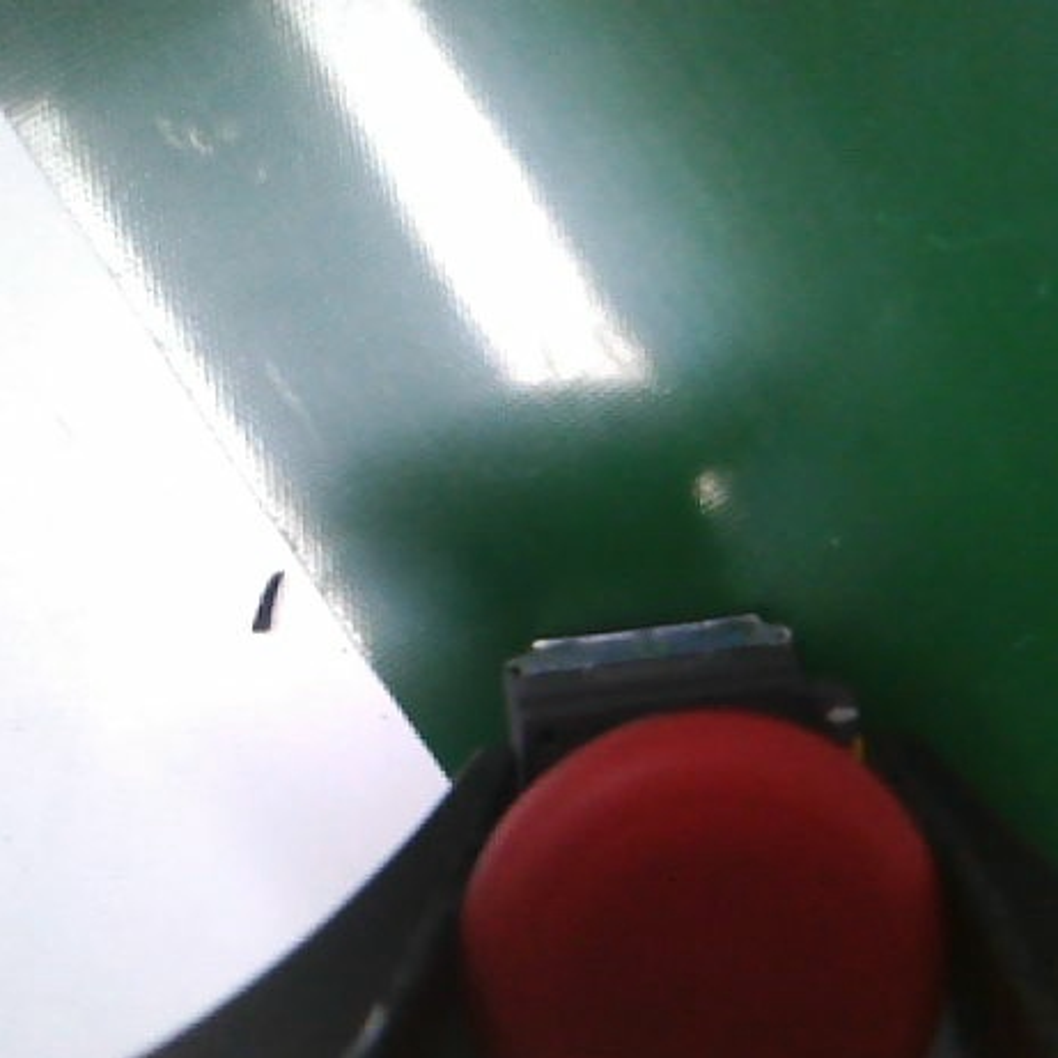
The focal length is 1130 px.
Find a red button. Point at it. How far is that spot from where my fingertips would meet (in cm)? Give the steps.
Where the fingertips would meet: pixel (717, 834), depth ≈ 11.7 cm
Red button: pixel (703, 919), depth ≈ 8.3 cm
Forward = object depth - fingertip depth = 8.3 - 11.7 = -3.4 cm
Right of the fingertips ≈ -0.2 cm
Down from the fingertips ≈ -0.3 cm
Straight-line distance = √(forward² + right² + down²) = √((-3.4)² + (-0.2)² + (-0.3)²) = 3.4 cm
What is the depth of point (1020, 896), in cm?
8.2
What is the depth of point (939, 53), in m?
0.150
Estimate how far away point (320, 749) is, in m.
0.227
